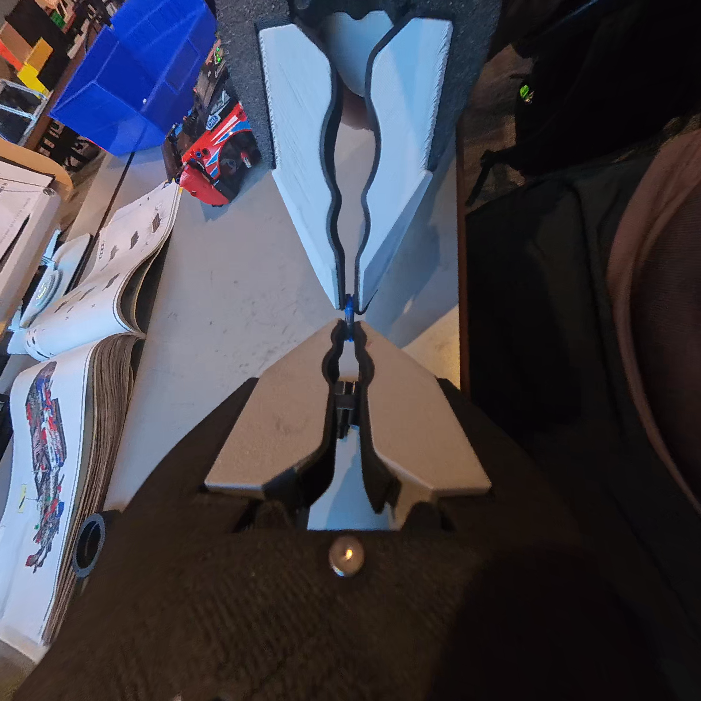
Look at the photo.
In this image, the depth of the blue bin at (140,76) is roughly 608 millimetres.
The photo places pixel (130,259) at a depth of 362 millimetres.
From the viewpoint of this photo, the red lego car at (218,167) is 285 millimetres away.
